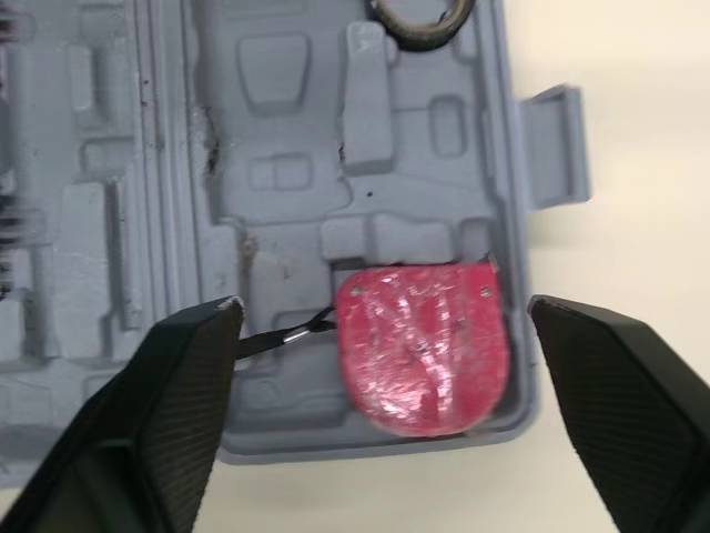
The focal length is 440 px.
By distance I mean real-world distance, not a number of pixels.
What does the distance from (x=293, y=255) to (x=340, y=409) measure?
2.31 inches

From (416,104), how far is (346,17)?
4.3 centimetres

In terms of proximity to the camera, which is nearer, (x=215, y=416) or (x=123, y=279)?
(x=215, y=416)

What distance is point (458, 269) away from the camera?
0.15 metres

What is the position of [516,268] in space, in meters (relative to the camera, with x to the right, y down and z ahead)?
(0.056, -0.001, 0.150)

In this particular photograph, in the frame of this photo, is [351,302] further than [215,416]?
Yes

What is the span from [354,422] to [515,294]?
0.237 feet

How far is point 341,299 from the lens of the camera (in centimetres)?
14.5

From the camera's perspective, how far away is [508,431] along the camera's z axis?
0.15 meters

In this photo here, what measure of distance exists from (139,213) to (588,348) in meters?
0.14

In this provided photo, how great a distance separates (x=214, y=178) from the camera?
15.8 centimetres

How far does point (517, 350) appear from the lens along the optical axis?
5.95 inches

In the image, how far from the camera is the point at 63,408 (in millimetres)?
159

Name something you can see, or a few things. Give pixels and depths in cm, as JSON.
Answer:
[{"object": "red tape measure", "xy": [424, 345], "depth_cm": 14.2}]

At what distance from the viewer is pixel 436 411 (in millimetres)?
139

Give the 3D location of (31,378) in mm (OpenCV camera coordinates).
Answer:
(-119, 40, 159)

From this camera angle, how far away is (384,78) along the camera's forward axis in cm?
15.4
